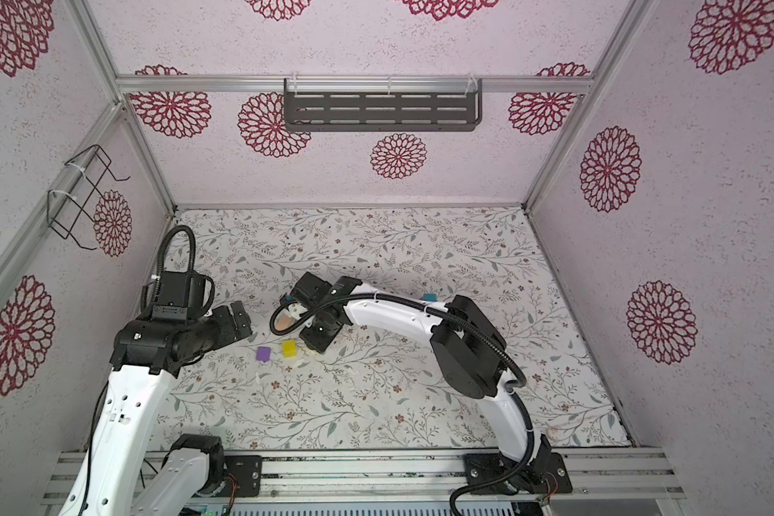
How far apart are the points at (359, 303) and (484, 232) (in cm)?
69.1
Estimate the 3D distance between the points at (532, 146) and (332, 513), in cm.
106.8
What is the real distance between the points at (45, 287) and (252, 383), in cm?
46.3
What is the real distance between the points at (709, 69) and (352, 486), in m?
1.02
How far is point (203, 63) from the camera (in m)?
0.92
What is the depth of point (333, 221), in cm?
120.9
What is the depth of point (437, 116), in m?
0.95
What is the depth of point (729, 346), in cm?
65.7
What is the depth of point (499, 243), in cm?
115.1
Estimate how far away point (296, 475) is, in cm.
76.9
